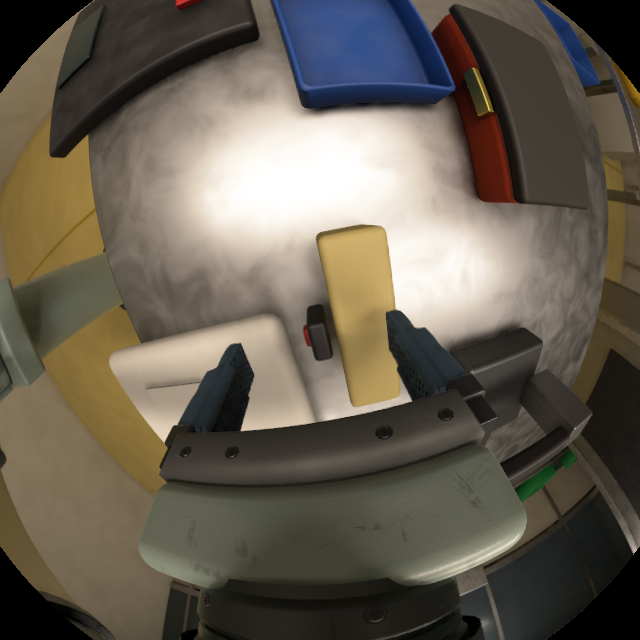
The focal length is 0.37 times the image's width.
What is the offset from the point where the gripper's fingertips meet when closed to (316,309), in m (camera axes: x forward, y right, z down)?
(0.050, 0.000, -0.026)

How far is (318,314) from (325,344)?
25 mm

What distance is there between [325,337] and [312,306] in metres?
0.040

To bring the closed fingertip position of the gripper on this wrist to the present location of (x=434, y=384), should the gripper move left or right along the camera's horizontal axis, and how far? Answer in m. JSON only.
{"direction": "right", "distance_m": 0.046}

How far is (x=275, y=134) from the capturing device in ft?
0.539

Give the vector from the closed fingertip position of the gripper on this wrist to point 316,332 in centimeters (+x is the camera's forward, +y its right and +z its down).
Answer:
(2.8, 0.0, -0.7)

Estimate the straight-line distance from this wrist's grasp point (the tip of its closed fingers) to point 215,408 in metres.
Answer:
0.077

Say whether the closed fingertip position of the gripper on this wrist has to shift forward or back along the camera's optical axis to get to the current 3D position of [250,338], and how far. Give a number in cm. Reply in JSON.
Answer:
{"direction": "forward", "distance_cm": 5.5}

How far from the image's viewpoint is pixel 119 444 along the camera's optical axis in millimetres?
1652

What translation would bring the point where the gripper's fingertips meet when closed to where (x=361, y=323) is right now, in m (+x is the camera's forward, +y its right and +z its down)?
(0.024, 0.034, -0.014)

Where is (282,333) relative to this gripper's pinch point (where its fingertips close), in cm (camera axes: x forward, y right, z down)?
(6.2, -3.2, -0.5)

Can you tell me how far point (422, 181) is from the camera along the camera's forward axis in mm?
185

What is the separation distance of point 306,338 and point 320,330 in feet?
0.070

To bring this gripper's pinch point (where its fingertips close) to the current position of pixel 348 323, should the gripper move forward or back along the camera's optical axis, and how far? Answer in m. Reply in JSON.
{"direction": "forward", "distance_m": 0.024}

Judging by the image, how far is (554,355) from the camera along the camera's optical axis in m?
0.289

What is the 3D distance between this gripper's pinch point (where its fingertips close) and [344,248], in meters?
0.068

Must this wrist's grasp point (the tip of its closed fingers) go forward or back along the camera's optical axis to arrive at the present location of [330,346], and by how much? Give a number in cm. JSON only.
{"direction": "forward", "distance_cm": 3.6}

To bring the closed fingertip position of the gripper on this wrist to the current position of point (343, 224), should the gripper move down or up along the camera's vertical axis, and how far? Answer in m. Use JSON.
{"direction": "up", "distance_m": 0.104}

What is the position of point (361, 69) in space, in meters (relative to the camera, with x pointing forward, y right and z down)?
(0.130, 0.039, -0.238)

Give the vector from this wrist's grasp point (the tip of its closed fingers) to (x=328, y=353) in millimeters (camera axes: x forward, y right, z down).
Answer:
(37, 10, 10)
